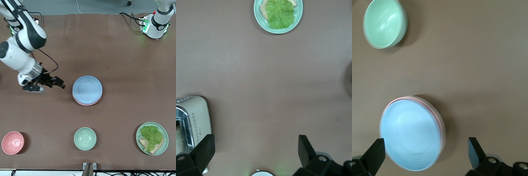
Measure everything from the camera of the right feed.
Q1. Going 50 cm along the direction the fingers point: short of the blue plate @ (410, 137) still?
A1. No.

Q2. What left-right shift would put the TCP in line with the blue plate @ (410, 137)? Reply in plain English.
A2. Should be 6.1 cm to the left.

